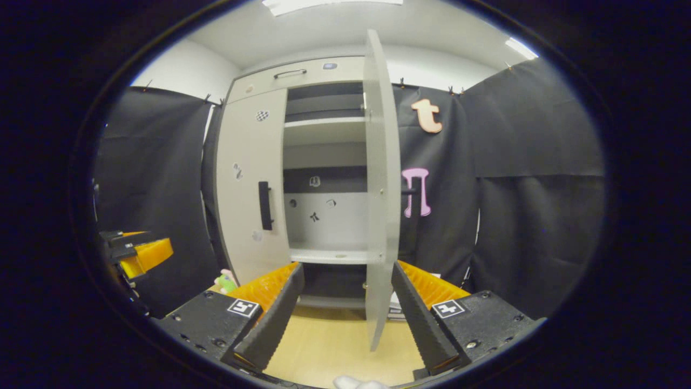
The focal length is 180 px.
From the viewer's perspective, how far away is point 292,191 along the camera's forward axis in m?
0.775

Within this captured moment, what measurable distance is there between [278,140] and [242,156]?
0.435ft

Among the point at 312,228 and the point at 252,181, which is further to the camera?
the point at 312,228

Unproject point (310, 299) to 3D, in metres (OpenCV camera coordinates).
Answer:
(-0.148, 0.463, 0.588)

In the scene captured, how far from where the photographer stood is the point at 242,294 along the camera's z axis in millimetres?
81

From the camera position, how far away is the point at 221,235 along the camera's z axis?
476 millimetres

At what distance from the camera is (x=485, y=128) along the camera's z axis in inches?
28.64

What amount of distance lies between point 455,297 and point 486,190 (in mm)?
1102

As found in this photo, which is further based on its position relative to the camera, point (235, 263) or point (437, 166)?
point (437, 166)

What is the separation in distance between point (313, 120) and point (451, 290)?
495 mm

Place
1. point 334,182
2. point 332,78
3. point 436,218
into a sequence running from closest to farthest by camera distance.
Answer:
point 332,78, point 334,182, point 436,218

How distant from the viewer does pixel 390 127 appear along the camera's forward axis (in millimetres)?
181

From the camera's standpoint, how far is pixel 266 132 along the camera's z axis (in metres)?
0.433

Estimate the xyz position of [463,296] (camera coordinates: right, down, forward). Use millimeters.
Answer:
(70, 67, 71)

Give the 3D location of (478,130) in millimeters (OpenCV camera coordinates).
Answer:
(836, -495, 793)

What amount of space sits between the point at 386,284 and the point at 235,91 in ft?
2.563

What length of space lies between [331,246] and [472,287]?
1.191 meters

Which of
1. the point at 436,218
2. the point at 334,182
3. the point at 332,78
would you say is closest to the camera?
the point at 332,78

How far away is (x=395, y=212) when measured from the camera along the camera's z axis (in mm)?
188

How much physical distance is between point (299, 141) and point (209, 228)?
3.362ft

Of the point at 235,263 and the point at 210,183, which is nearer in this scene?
the point at 235,263

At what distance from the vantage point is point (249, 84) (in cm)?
42.1

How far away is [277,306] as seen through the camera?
7.8 centimetres
